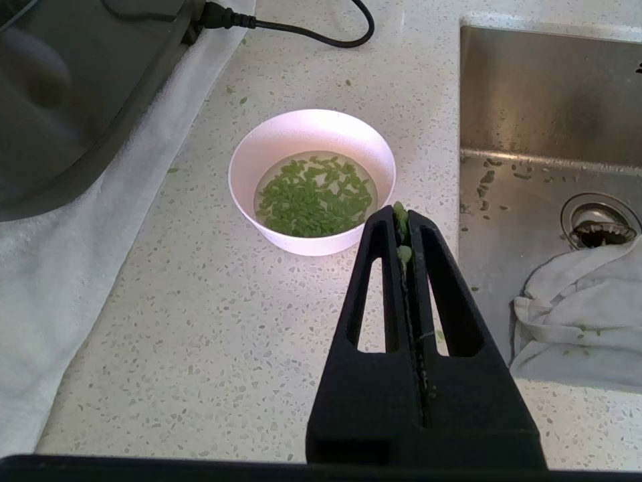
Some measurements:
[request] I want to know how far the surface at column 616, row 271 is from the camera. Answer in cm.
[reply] 40.2 centimetres
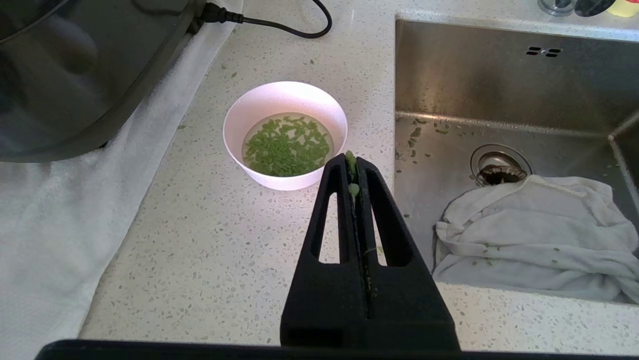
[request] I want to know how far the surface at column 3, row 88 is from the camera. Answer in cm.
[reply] 19.2 centimetres
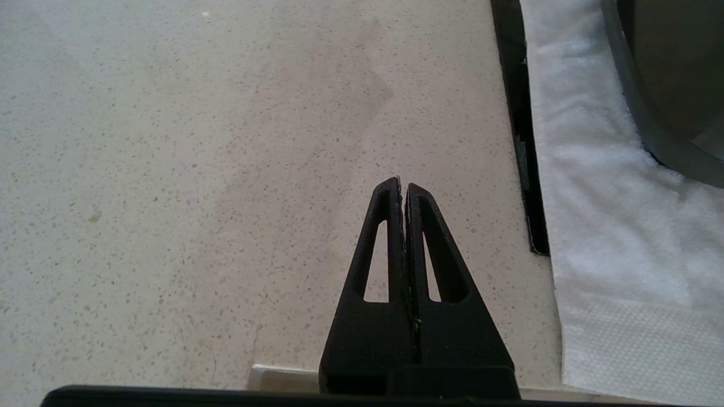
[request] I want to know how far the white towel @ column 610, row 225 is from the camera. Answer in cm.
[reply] 30.9 centimetres
